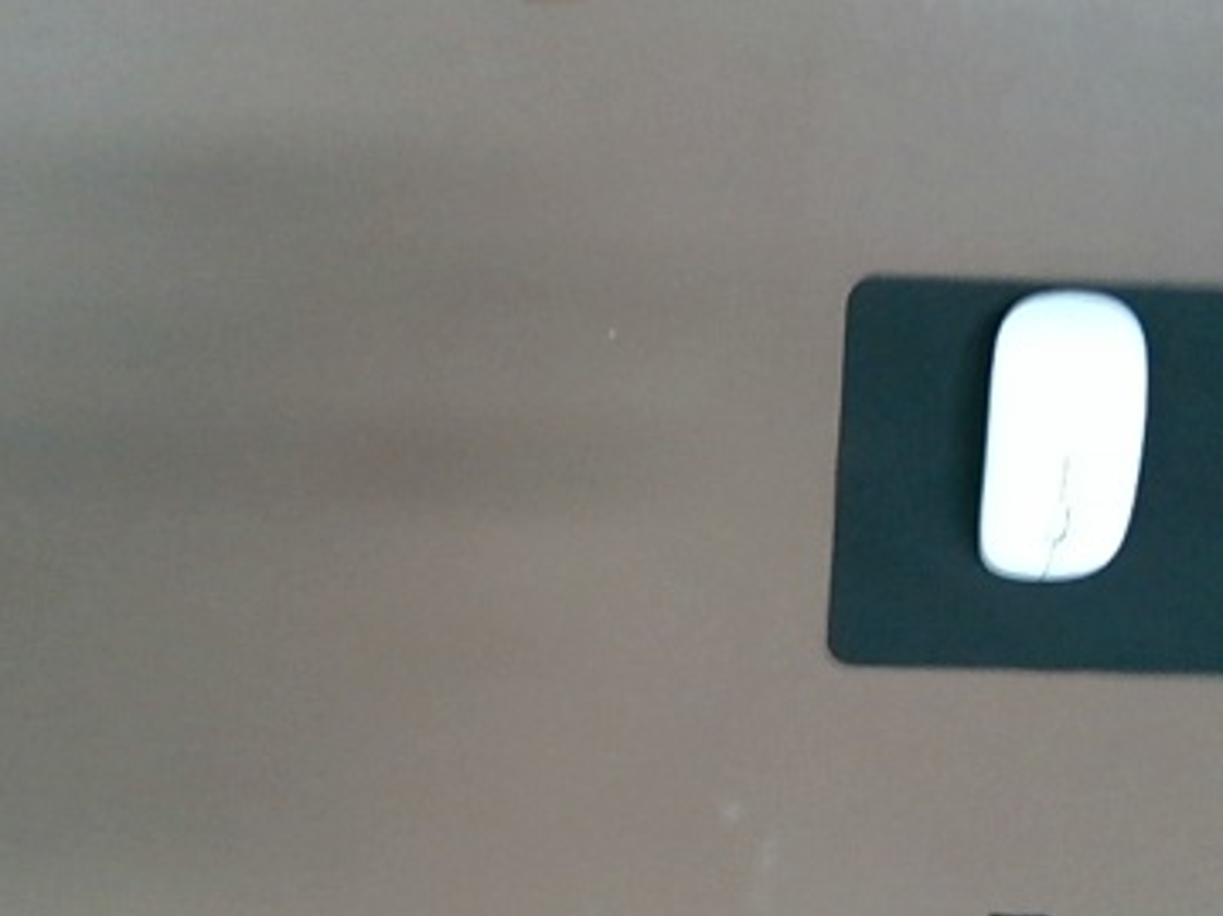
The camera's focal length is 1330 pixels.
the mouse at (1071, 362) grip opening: 6 cm
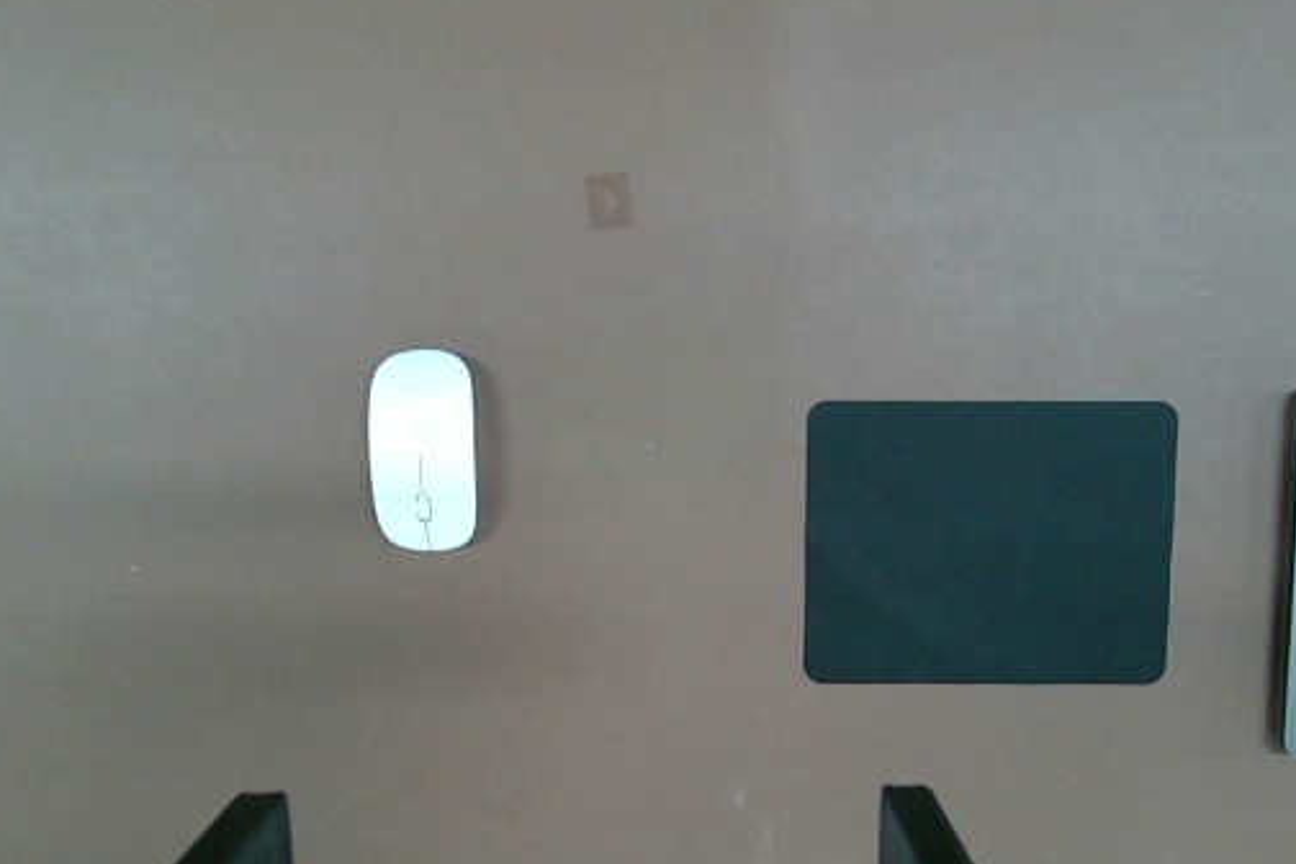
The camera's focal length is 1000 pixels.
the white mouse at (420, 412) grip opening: 6 cm
